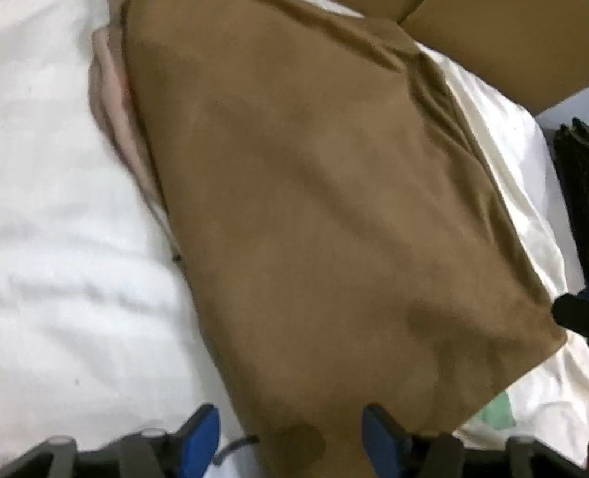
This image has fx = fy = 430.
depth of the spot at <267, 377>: 17 centimetres
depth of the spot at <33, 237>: 15 centimetres
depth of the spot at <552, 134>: 48 centimetres
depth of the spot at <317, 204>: 23 centimetres
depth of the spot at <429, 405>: 21 centimetres
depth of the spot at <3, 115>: 16 centimetres
